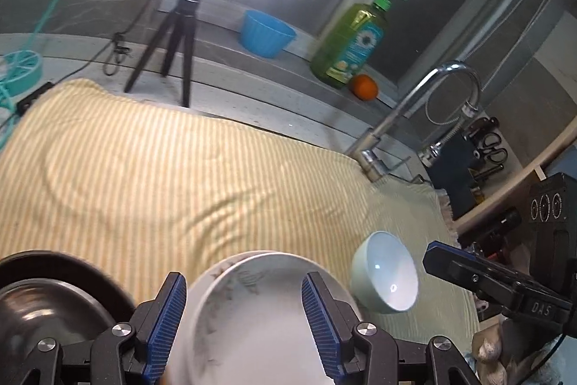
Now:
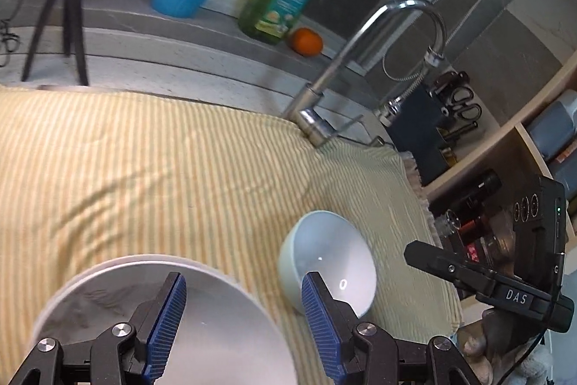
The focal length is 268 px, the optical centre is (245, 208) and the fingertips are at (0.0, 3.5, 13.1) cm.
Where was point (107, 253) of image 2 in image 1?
[230, 249]
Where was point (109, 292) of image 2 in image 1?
[252, 273]
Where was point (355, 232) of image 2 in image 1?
[405, 250]
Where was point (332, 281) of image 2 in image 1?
[386, 287]
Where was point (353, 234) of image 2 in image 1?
[404, 252]
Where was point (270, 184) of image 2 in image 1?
[341, 209]
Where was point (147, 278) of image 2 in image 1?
[278, 266]
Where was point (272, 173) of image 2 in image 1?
[342, 201]
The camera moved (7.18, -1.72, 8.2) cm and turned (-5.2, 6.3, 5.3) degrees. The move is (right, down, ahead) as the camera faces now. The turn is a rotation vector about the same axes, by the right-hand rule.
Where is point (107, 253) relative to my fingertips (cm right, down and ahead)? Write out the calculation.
In image 1: (230, 249)
Lens distortion: too large to triangulate
Depth by eye ~ 19.9 cm
Right of the camera ~ -11.4 cm
Down from the camera ~ 3.8 cm
From the fingertips = (right, down, depth) - fingertips = (-11.4, 3.8, 19.9) - (0.0, 3.5, 13.1) = (-11.4, 0.3, 6.8) cm
Between the fingers? no
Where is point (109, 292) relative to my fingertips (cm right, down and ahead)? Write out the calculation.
In image 1: (252, 273)
Lens distortion: too large to triangulate
Depth by eye ~ 14.9 cm
Right of the camera ~ -8.6 cm
Down from the camera ~ 5.3 cm
From the fingertips = (right, down, depth) - fingertips = (-8.6, 5.3, 14.9) - (0.0, 3.5, 13.1) = (-8.6, 1.8, 1.8) cm
Between the fingers? no
